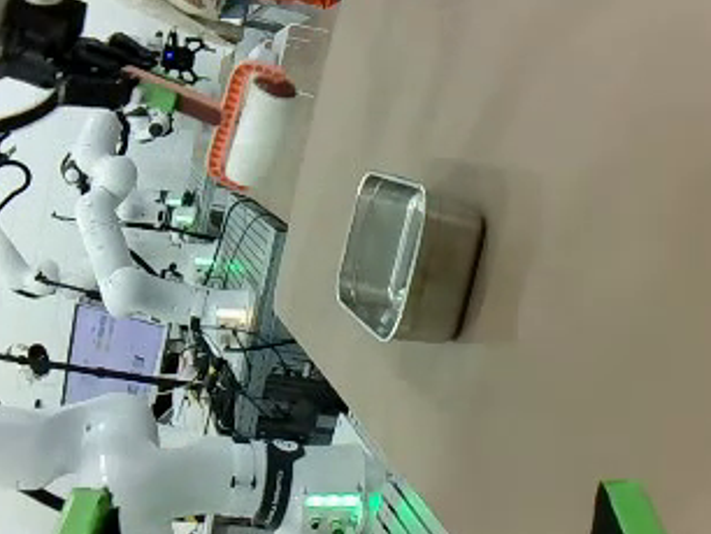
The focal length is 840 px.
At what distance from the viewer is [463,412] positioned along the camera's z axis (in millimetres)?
627

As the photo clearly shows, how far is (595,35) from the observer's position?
53.9 centimetres

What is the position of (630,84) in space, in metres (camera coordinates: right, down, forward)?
(0.169, -0.113, 0.492)

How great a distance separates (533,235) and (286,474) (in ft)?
2.20

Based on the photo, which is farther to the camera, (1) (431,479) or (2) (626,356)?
(1) (431,479)

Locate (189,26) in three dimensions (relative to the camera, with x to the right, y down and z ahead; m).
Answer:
(-0.757, -1.095, 3.682)

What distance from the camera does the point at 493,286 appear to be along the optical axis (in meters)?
0.62

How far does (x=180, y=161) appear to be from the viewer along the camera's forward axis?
4.89m

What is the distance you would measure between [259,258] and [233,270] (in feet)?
1.12

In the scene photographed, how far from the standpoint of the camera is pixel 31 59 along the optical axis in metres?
0.75

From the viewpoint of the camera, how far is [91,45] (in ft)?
2.51

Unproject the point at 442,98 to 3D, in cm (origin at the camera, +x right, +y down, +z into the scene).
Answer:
(8.2, -15.9, 78.3)

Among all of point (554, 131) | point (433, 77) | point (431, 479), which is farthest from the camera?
point (433, 77)

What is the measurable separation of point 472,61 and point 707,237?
37.4 centimetres

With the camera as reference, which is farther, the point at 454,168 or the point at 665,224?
the point at 454,168

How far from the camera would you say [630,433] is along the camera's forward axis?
0.43 m

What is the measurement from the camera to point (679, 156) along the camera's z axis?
0.44m

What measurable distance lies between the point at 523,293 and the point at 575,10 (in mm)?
207

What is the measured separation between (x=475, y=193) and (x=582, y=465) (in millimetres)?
274

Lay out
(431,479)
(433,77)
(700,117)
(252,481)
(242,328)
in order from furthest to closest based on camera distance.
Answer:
1. (242,328)
2. (252,481)
3. (433,77)
4. (431,479)
5. (700,117)

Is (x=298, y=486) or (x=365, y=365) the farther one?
(x=298, y=486)

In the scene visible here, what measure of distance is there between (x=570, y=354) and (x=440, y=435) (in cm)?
18.0

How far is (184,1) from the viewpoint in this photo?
3492 mm
